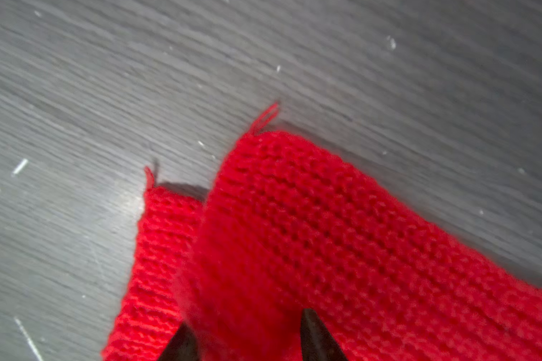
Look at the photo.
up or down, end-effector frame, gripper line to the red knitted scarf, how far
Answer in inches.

up: 1.3

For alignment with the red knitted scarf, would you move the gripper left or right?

right

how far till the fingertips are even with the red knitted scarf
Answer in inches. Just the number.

0.3

